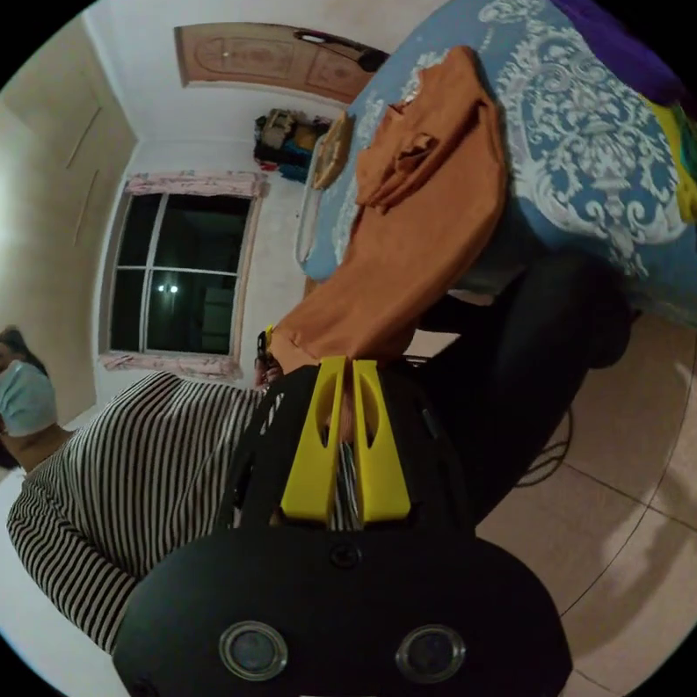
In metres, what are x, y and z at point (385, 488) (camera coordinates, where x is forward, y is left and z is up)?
(0.062, -0.011, -0.039)

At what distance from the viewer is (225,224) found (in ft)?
11.263

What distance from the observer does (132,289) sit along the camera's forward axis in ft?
9.976

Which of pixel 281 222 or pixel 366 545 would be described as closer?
pixel 366 545

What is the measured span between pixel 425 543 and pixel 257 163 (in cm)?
448.4

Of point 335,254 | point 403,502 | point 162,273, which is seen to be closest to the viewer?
point 403,502

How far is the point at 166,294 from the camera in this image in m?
3.314

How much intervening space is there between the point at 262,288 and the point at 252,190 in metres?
1.574

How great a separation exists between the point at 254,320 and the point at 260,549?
12.592ft

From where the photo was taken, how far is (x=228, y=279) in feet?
11.894

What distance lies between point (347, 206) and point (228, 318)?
3357 millimetres

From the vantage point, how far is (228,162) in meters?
2.967

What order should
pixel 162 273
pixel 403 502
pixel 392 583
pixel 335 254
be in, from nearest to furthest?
pixel 392 583, pixel 403 502, pixel 335 254, pixel 162 273

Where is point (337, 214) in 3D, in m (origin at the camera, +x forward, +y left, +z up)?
(1.096, 0.049, 0.650)

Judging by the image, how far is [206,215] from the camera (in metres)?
3.297

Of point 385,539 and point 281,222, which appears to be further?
point 281,222

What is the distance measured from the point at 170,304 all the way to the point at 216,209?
1709 millimetres

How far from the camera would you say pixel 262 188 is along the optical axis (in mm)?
3279

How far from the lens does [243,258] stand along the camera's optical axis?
3482 mm

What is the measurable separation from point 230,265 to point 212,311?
0.810m

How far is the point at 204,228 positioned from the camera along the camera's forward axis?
332.9 cm

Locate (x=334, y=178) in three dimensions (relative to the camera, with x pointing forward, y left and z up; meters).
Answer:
(1.205, 0.074, 0.954)

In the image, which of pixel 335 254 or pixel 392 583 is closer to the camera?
pixel 392 583
